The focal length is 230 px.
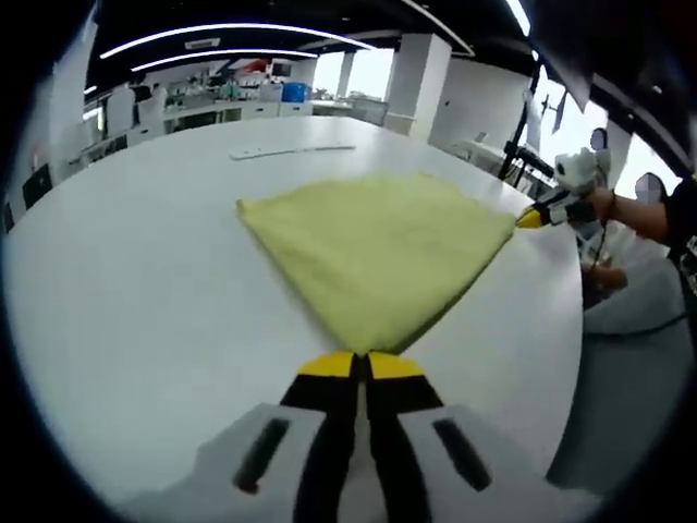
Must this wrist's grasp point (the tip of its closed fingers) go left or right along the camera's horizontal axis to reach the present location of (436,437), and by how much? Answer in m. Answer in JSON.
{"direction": "right", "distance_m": 0.026}

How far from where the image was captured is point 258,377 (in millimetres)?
110

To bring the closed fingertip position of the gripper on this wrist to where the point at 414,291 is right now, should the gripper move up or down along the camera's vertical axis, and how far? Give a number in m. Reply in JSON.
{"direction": "up", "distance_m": 0.023}

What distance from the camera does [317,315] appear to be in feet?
0.50

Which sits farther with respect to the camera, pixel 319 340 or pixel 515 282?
pixel 515 282

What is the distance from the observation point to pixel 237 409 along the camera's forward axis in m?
0.09

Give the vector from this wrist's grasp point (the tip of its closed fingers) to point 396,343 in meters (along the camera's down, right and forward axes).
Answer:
(0.007, 0.028, 0.018)

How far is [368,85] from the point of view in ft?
15.52

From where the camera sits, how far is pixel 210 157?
372mm

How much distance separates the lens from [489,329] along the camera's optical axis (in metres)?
0.16

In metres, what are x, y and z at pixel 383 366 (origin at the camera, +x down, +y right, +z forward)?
(0.051, 0.012, 0.097)

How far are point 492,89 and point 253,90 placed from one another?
18.367 ft

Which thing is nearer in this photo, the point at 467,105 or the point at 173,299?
the point at 173,299

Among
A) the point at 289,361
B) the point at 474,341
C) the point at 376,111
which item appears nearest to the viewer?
the point at 289,361

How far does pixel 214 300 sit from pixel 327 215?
14.7cm

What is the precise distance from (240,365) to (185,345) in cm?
4.2

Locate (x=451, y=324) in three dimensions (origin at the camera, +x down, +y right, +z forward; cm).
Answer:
(5.2, 7.3, 16.4)

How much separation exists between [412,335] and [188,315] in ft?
0.52

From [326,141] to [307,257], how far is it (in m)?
0.47

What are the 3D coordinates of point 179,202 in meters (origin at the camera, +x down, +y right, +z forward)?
(-0.073, -0.238, 0.231)

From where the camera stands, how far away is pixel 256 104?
1.76 m

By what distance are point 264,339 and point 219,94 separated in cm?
634.8

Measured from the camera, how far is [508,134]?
345.5cm

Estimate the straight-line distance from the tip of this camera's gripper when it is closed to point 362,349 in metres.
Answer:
0.01

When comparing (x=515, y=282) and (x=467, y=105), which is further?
(x=467, y=105)

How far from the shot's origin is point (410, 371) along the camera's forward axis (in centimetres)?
9.3

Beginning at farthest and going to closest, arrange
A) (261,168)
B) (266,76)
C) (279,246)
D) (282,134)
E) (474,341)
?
(266,76), (282,134), (261,168), (279,246), (474,341)
